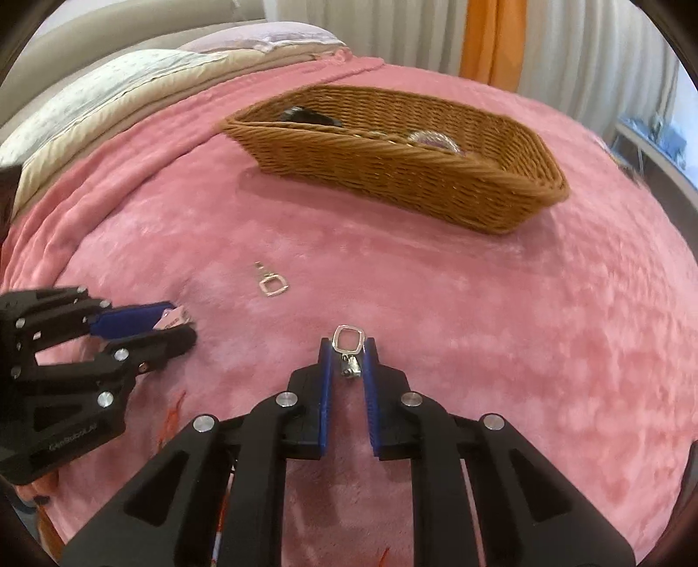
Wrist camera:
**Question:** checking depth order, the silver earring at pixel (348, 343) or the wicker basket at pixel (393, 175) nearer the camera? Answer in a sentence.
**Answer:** Pretty sure it's the silver earring.

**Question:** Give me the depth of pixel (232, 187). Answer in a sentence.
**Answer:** It's 21.8 centimeters away.

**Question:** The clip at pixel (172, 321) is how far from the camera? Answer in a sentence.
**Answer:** The depth is 13.0 centimeters.

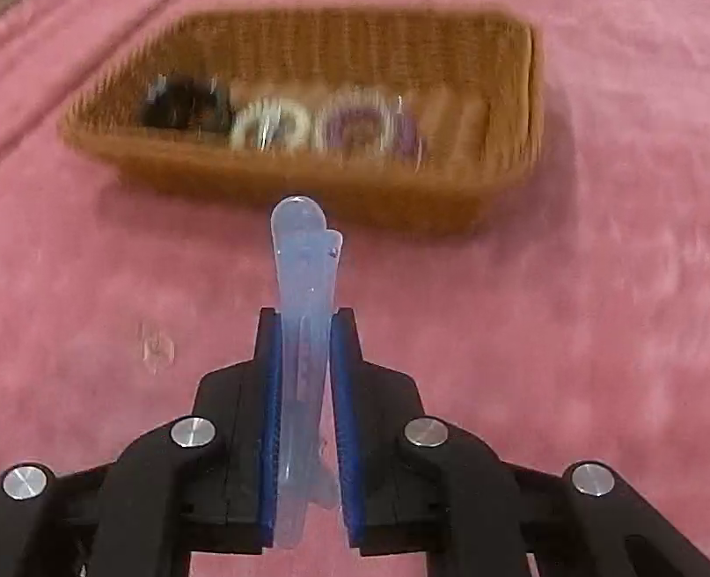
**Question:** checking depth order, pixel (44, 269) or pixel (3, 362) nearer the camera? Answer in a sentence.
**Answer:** Pretty sure it's pixel (3, 362).

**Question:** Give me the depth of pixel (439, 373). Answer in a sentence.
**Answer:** It's 23.5 centimeters away.

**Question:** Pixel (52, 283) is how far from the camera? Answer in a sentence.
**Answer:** The depth is 28.8 centimeters.

